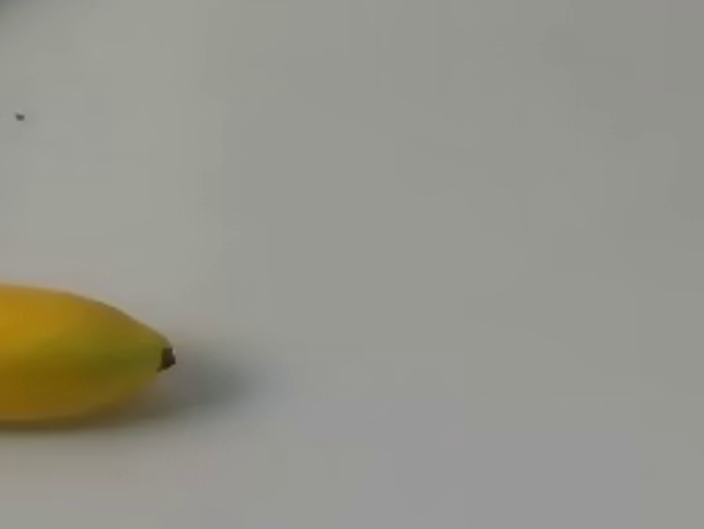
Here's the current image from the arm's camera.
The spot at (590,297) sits 0.463 m from the camera.
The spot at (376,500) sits 0.426 m from the camera.
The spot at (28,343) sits 0.424 m from the camera.
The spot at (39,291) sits 0.438 m from the camera.
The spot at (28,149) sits 0.513 m from the camera.
